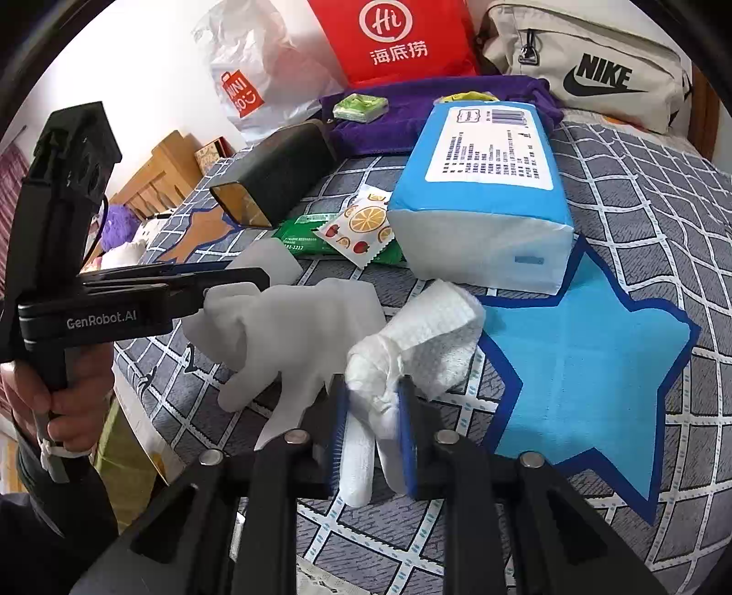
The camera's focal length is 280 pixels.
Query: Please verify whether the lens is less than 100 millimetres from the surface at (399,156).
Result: nope
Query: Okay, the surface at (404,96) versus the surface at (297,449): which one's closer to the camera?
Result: the surface at (297,449)
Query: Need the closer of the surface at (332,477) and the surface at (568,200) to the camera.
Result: the surface at (332,477)
